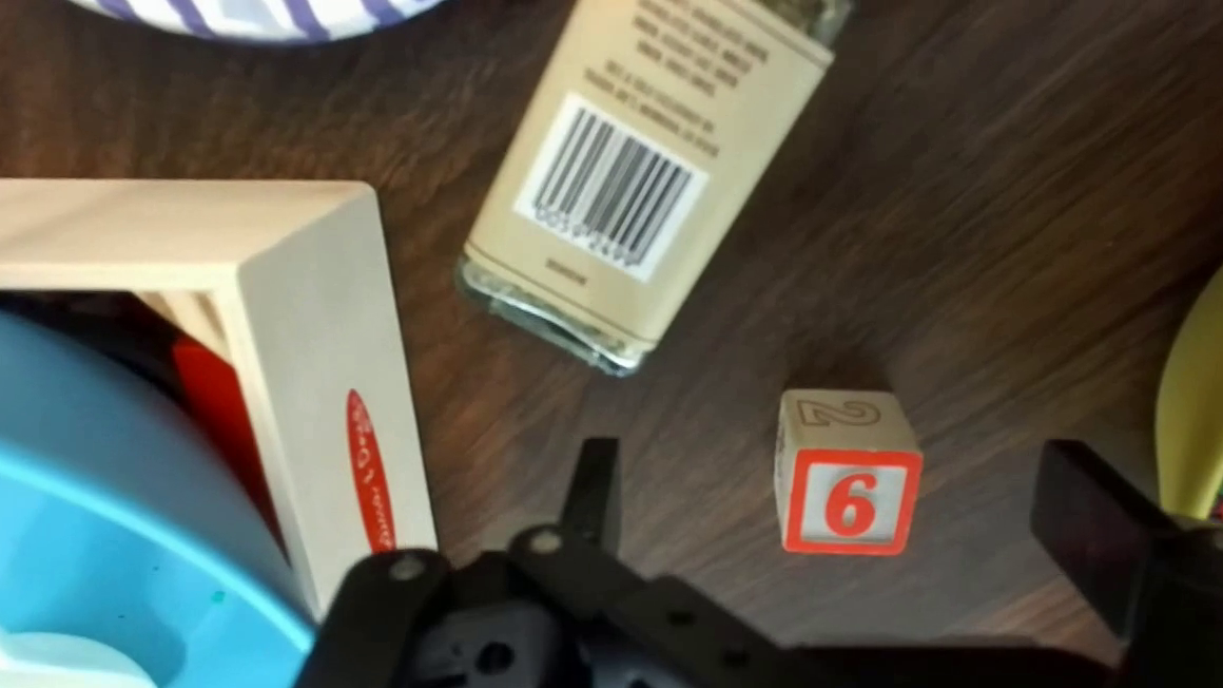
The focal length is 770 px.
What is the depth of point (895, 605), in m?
0.237
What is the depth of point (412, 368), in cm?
20.4
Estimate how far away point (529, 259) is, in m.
0.145
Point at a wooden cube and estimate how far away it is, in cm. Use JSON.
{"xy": [850, 457], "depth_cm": 17.8}
